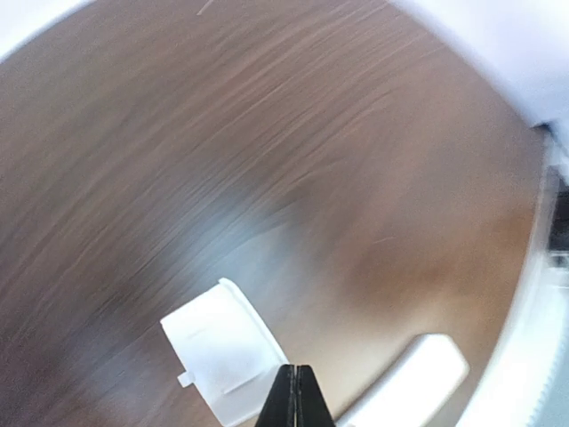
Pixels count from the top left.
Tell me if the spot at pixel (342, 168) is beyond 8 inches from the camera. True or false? true
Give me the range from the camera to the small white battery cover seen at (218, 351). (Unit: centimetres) 9.5 centimetres
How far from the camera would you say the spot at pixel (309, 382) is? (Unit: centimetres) 7.9 centimetres
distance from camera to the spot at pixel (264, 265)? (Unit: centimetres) 23.3 centimetres
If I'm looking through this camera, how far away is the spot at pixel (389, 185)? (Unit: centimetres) 28.4 centimetres
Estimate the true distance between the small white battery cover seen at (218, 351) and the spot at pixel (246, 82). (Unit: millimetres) 268 millimetres
